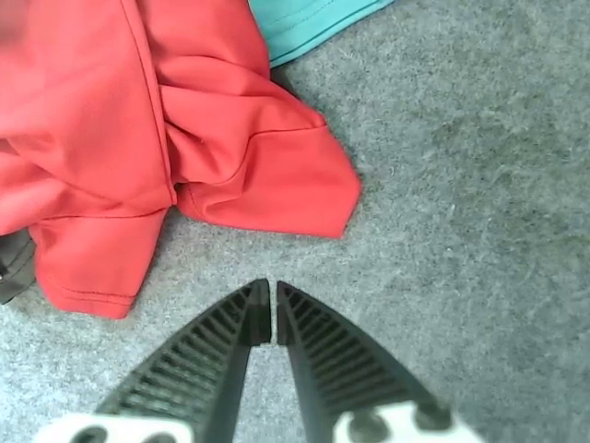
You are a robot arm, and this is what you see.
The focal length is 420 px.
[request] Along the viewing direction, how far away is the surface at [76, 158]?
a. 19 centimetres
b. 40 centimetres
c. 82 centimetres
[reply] a
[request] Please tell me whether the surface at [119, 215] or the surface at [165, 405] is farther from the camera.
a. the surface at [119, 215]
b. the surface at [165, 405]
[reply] a
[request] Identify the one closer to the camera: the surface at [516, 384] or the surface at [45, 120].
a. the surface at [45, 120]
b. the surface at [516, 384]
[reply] a
